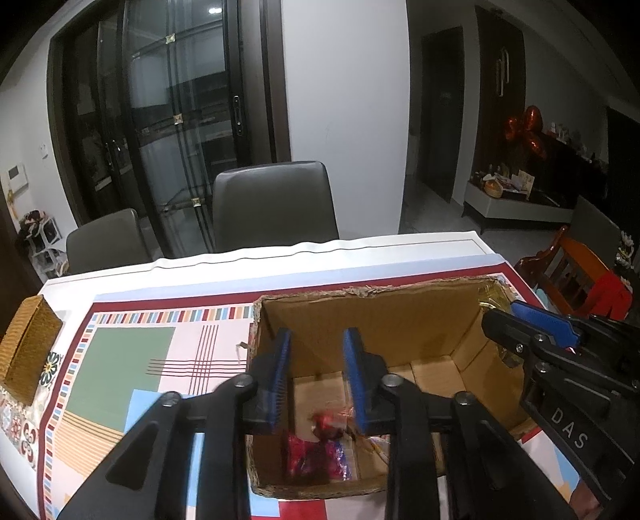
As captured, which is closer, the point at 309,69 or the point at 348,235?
the point at 309,69

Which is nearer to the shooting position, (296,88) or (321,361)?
(321,361)

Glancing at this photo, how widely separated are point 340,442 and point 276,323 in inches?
5.51

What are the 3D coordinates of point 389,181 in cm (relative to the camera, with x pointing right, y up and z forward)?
(38.4, 48.0, 119.8)

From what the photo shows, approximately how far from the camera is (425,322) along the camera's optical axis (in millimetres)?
227

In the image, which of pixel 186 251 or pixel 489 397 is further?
pixel 186 251

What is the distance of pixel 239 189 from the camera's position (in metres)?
0.711

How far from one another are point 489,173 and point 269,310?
8.085 feet

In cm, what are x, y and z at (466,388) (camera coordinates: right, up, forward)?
(19.0, -14.8, 24.4)

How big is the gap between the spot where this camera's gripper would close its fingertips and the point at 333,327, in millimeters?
90

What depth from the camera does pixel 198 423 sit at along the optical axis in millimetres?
62

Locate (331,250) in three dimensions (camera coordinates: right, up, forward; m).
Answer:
(0.030, 0.045, 0.509)

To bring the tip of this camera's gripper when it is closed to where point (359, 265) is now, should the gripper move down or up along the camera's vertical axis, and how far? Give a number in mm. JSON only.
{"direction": "up", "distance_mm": 48}

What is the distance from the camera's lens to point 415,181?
9.771ft

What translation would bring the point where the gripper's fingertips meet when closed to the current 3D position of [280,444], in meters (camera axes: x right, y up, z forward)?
(-0.031, -0.112, 0.040)

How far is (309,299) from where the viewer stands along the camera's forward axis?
0.638 feet

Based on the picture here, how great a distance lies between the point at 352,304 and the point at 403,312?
0.052m

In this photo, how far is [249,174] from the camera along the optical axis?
70.3cm

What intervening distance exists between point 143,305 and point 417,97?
355.9 cm

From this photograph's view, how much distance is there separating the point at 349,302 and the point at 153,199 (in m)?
1.542

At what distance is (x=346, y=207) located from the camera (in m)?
1.276

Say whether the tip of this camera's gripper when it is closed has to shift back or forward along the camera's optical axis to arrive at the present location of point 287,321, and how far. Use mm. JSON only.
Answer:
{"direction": "forward", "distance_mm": 77}

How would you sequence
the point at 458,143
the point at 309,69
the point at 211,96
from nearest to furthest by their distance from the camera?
the point at 309,69 < the point at 211,96 < the point at 458,143

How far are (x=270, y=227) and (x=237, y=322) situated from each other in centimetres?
43.9

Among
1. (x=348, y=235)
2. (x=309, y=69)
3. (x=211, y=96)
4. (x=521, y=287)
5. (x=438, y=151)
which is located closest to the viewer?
(x=521, y=287)

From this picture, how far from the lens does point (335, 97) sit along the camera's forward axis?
90.8 centimetres

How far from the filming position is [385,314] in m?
0.212
